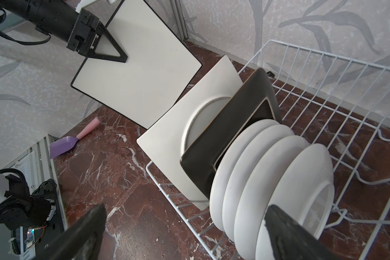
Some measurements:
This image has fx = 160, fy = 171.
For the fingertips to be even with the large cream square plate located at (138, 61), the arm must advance 13 inches.
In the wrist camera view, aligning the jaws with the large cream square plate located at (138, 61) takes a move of 4 inches left and 1 inch up.
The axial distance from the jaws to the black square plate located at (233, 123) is 6 inches.
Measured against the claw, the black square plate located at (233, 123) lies right.
